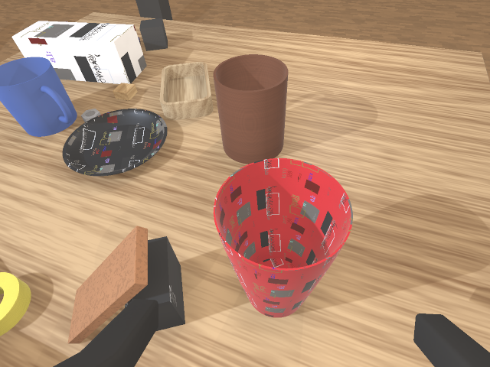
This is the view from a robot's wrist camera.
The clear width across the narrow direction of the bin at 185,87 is 71mm.
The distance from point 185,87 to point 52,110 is 216mm.
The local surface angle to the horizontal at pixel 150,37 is 90°.
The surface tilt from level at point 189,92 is 0°.
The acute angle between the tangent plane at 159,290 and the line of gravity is 90°.
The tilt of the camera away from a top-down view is 41°.
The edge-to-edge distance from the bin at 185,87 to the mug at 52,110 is 131mm.
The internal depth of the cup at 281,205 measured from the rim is 130mm.
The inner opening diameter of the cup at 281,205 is 87mm.
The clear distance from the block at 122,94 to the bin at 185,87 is 51mm.
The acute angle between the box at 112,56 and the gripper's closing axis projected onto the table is 9°.
